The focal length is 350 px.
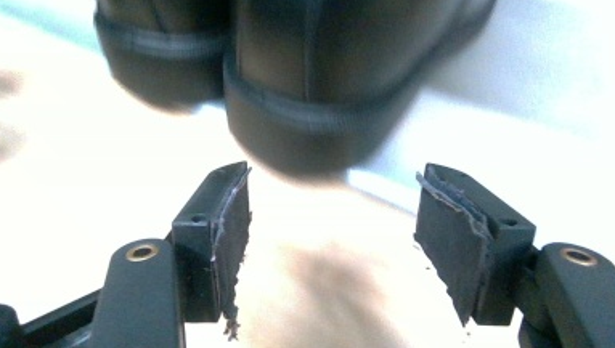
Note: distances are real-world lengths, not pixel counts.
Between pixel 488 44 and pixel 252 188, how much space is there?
7.09 inches

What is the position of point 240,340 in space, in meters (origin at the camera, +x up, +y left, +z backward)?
(-0.063, 0.025, -0.130)

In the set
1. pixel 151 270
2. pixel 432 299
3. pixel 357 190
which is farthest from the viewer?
pixel 357 190

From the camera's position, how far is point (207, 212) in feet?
0.239

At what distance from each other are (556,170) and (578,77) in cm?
7.8

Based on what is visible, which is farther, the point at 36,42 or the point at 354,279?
the point at 36,42

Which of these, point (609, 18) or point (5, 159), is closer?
point (5, 159)

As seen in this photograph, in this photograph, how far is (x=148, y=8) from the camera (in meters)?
0.146

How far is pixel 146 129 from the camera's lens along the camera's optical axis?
18.2 centimetres

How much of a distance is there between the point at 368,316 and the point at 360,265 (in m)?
0.021

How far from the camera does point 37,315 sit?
128 millimetres

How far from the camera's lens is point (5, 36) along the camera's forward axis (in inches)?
8.52

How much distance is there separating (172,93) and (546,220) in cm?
18.8

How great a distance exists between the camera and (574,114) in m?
0.196

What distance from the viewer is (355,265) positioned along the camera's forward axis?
14.7 cm

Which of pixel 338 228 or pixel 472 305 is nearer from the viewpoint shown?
pixel 472 305

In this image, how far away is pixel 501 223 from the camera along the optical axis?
71mm

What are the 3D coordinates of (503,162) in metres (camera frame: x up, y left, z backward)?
(0.006, -0.098, -0.176)

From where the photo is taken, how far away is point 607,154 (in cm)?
18.2

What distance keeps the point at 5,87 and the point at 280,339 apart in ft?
0.676

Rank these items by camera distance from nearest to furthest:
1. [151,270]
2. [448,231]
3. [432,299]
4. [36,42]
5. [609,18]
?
[151,270], [448,231], [432,299], [36,42], [609,18]

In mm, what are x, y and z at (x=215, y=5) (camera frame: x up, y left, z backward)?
(74, 40, -151)

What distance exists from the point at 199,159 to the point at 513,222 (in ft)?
0.460
